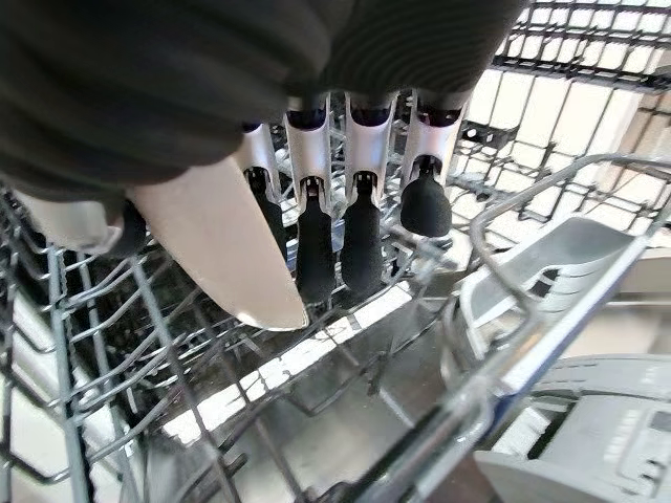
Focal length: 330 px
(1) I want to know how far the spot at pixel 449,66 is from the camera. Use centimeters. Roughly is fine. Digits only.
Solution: 7
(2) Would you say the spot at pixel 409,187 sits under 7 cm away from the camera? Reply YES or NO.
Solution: NO
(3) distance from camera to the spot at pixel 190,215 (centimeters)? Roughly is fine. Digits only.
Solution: 8
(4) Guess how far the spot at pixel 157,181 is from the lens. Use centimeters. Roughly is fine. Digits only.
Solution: 7
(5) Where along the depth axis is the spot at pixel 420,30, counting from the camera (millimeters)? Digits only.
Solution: 64
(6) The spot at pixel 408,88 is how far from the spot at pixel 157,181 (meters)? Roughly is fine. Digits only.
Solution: 0.06
